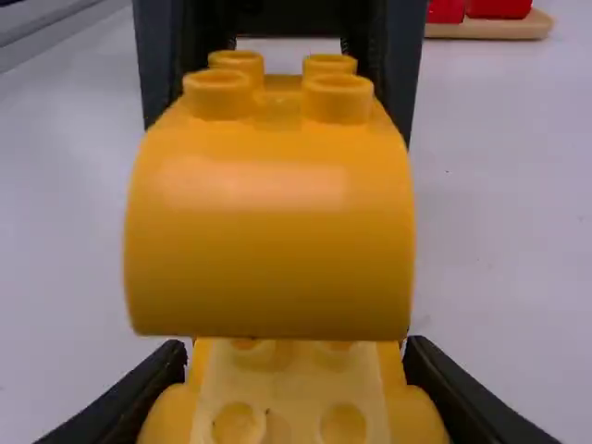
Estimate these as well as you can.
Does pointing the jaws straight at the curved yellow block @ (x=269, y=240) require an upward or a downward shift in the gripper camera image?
up
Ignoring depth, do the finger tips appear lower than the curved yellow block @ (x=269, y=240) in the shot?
yes
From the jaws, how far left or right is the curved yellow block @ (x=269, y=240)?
left: 0.004 m
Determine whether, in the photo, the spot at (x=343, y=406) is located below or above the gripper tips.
below
